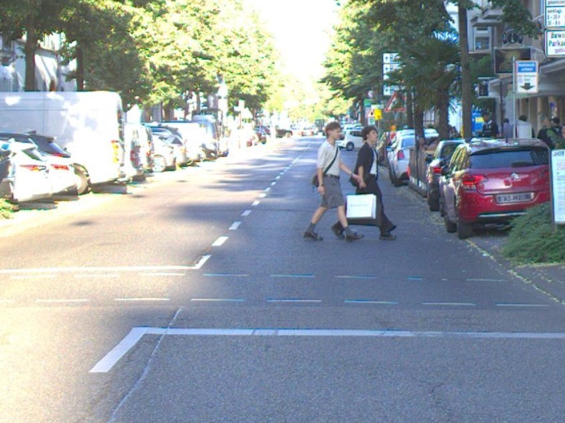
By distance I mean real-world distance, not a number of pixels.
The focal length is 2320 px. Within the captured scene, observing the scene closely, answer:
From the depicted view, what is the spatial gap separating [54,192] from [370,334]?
1192 inches

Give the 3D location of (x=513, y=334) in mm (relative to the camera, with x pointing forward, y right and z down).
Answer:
(17966, 1786, 943)

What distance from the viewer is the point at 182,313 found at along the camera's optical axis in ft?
63.8

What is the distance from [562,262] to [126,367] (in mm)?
13005

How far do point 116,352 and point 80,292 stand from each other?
253 inches

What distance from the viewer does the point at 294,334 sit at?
57.5 ft

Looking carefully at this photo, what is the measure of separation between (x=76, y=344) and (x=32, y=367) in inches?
66.8

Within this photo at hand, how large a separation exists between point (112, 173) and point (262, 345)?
4216 cm

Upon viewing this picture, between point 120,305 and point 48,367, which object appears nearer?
point 48,367

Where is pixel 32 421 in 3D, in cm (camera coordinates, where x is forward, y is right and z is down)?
(1198, -128, 107)

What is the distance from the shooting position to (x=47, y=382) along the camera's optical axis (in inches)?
552

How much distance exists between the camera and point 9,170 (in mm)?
44548

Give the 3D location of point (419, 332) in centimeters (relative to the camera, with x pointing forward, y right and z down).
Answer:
(1799, 107, 93)

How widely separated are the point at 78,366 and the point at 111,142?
1725 inches

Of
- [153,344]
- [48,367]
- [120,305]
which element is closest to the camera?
[48,367]

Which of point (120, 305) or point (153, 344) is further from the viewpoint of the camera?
point (120, 305)

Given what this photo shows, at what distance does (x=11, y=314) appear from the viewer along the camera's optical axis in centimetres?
1939

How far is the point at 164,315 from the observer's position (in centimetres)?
1916

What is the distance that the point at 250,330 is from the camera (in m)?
17.9

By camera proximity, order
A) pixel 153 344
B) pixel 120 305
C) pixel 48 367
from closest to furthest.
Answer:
pixel 48 367, pixel 153 344, pixel 120 305

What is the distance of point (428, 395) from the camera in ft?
44.1

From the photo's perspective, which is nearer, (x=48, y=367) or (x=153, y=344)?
(x=48, y=367)

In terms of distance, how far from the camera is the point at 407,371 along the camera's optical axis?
48.4 ft
